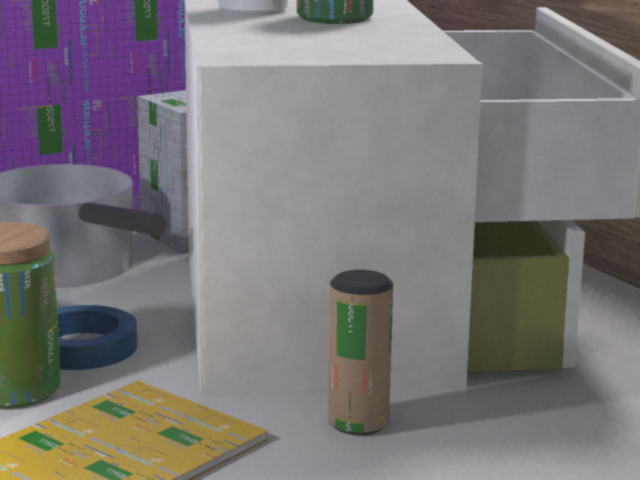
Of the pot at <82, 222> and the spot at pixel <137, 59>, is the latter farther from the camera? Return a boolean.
True
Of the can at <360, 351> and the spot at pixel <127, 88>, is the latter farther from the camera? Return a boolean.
True
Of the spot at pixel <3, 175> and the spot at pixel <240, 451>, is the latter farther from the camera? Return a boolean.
False
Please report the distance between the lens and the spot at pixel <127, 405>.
In camera coordinates, the spot at pixel <127, 405> has a depth of 122 cm.
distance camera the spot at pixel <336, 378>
Looking through the camera, the spot at pixel <336, 378> is about 118 cm away.
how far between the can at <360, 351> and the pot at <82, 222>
Measured in 3D, the distance from the can at <360, 351> to the pot at <82, 222> is 47 cm.
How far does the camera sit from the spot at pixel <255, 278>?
The distance between the lens and the spot at pixel <255, 278> is 123 cm.
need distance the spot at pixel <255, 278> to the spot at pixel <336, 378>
The spot at pixel <255, 278> and the spot at pixel <336, 378> sit about 12 cm from each other.
